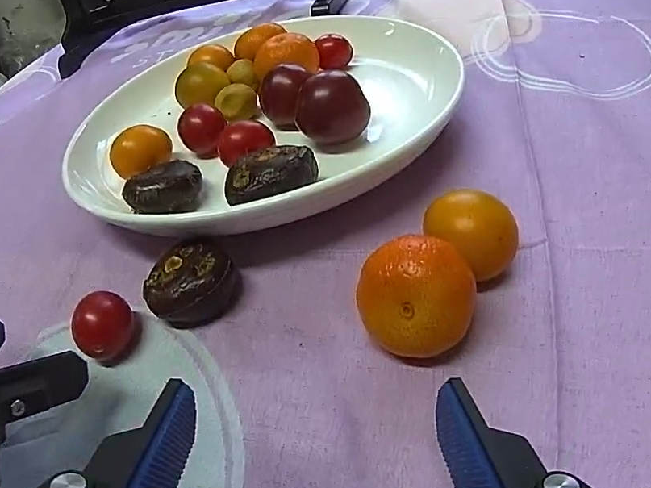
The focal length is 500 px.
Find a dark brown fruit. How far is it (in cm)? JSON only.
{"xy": [192, 282], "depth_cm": 20.4}
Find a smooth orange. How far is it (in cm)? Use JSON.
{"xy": [470, 234], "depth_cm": 18.4}
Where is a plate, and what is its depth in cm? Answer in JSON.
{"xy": [412, 77], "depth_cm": 30.8}
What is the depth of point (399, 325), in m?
0.166
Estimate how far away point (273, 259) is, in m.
0.233
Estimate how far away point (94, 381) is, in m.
0.204
